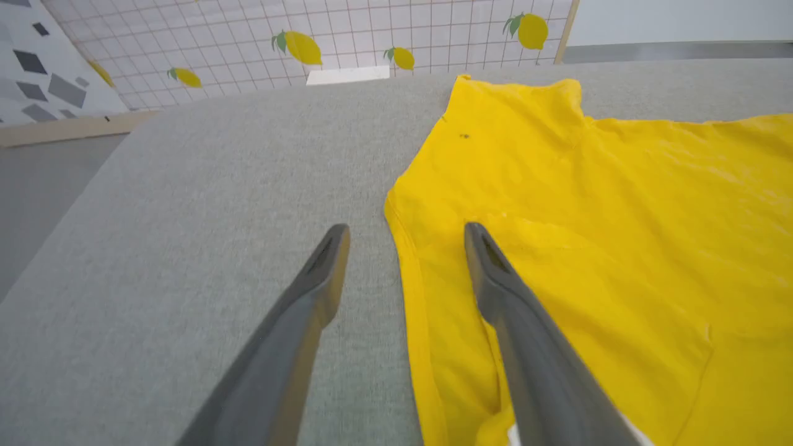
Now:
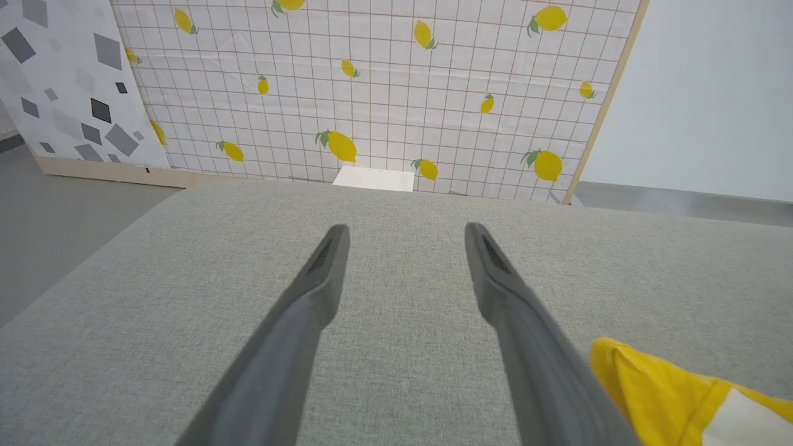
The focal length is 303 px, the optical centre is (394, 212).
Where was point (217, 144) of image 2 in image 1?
[168, 72]
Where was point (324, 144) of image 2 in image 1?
[283, 48]
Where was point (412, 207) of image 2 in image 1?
[387, 93]
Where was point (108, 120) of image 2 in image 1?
[43, 71]
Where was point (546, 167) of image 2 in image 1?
[530, 34]
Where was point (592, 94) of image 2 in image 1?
out of view
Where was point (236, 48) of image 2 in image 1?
out of view
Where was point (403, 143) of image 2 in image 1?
[369, 31]
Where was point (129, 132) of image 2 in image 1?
[70, 80]
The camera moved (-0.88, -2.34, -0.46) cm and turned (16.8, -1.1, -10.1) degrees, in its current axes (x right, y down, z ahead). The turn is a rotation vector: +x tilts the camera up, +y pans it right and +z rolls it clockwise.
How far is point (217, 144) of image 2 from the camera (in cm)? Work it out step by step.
In image 1: (168, 72)
Lens distortion: small
Without the rotation = (168, 72) rotated by (-16.8, 1.1, 10.1) degrees = (216, 138)
Parallax in y = 138 - 144 = -6 px, too small to triangulate
Depth by eye ≈ 92.8 cm
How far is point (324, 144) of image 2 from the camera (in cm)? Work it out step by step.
In image 1: (283, 48)
Lens distortion: small
Without the rotation = (283, 48) rotated by (-16.8, 1.1, 10.1) degrees = (321, 136)
Parallax in y = 136 - 144 = -8 px, too small to triangulate
Depth by eye ≈ 89.2 cm
